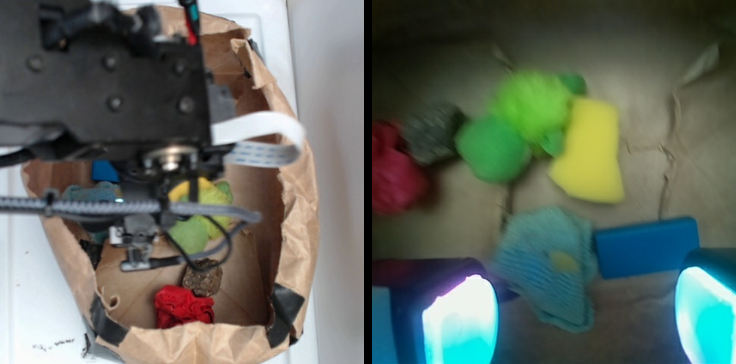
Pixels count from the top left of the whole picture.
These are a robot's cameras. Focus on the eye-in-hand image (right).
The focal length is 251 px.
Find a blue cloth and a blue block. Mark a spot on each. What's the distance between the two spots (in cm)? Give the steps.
Blue cloth: pixel (548, 265), depth ~ 12.1 cm
Blue block: pixel (647, 247), depth ~ 14.9 cm
Offset across the image ~ 5.6 cm
Depth offset = 14.9 - 12.1 = 2.8 cm
Total distance = sqrt(offset across the image**2 + depth offset**2) = sqrt(5.6**2 + 2.8**2) = 6.3 cm
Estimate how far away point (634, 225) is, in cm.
15.8
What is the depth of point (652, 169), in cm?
16.0
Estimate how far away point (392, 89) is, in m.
0.148
